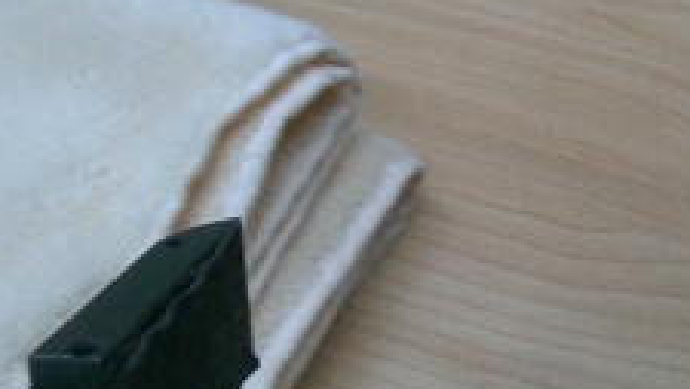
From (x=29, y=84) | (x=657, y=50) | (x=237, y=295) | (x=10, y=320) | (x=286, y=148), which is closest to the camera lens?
(x=237, y=295)

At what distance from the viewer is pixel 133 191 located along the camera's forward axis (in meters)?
0.155

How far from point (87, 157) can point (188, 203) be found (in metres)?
0.032

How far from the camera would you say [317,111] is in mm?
163

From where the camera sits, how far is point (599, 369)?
5.89 inches

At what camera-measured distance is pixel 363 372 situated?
0.162 m

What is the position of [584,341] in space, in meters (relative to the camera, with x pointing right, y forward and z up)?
(0.058, 0.155, -0.036)

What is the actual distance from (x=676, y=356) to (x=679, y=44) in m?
0.118

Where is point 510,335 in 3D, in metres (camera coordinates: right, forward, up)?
(0.041, 0.160, -0.035)

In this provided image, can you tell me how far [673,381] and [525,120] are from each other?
0.304 ft

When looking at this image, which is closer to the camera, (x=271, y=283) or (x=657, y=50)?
(x=271, y=283)

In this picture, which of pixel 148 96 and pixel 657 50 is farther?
pixel 657 50

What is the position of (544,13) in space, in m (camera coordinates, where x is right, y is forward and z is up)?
(0.073, 0.238, 0.066)

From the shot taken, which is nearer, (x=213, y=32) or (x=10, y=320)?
(x=10, y=320)

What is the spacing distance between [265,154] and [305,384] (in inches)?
2.23

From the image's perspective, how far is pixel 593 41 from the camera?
0.733 feet

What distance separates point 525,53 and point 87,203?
0.147 metres

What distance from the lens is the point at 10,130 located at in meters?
0.173

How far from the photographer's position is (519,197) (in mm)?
187

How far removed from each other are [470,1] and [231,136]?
13.5 cm

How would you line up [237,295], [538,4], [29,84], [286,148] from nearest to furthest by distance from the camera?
[237,295], [286,148], [29,84], [538,4]

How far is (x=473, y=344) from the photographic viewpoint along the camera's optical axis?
161 millimetres

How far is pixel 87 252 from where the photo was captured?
0.146 m
